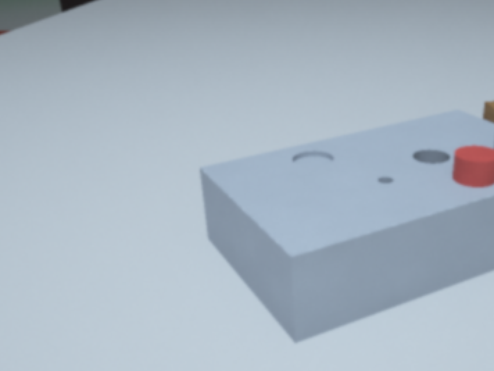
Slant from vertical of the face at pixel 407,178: 90°
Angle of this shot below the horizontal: 24°
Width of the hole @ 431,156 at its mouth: 0.02 meters
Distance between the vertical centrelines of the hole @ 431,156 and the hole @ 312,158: 0.07 meters
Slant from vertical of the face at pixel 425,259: 0°
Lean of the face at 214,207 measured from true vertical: 0°
